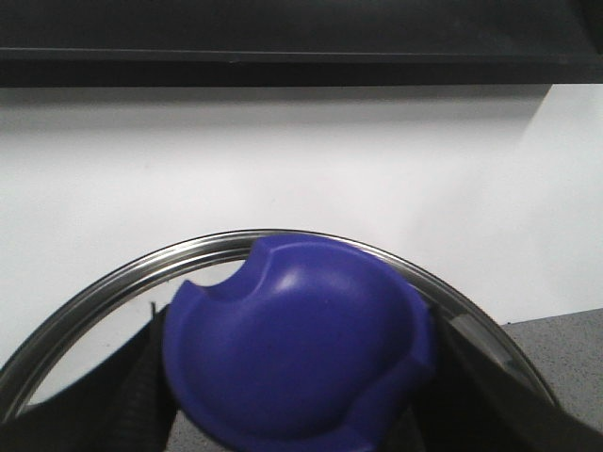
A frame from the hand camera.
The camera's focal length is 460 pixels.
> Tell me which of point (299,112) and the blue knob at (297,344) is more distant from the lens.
Point (299,112).
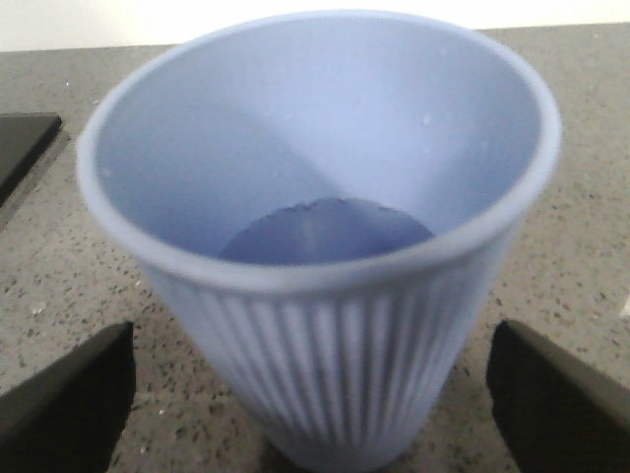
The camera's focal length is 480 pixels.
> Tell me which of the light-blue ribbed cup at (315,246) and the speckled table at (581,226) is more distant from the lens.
The speckled table.
